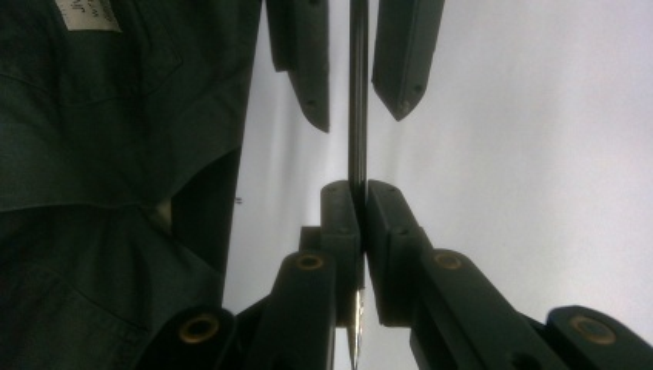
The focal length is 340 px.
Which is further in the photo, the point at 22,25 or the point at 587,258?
the point at 587,258

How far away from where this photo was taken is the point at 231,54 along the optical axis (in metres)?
0.194

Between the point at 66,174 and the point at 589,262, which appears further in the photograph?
the point at 589,262

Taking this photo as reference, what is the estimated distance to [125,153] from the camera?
17.3cm

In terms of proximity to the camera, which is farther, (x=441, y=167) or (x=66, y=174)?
(x=441, y=167)

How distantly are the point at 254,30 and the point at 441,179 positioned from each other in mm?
137

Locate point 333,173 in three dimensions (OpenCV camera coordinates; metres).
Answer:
(0.004, -0.005, 0.162)

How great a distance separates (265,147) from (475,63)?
11.5 cm

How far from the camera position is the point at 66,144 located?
0.145m

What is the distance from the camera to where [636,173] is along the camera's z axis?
0.619 ft

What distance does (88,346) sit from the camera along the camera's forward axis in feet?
0.556

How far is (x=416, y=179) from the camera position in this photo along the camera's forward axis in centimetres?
16.8

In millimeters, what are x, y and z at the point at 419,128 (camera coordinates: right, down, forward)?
(47, -28, 168)

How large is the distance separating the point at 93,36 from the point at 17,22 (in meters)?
0.027

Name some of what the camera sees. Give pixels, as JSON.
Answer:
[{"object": "thin dark rod", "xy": [358, 93]}]

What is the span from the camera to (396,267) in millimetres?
72

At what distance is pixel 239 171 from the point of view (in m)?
0.155

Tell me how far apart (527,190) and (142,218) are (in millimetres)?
208
